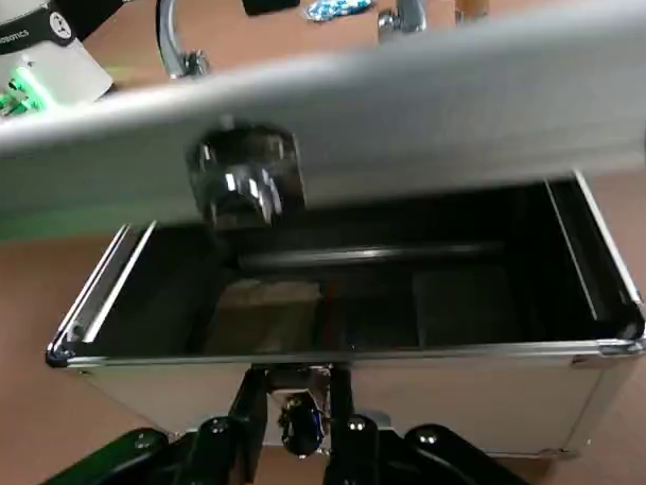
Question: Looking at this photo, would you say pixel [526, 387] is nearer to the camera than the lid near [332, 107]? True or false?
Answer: False.

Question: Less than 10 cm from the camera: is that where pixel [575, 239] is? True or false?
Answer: False.

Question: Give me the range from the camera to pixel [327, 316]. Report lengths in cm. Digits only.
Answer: 30.6

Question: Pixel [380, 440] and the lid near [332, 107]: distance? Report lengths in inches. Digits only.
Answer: 3.7

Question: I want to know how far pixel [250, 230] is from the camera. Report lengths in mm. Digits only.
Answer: 337

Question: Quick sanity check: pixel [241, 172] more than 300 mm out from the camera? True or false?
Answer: False.

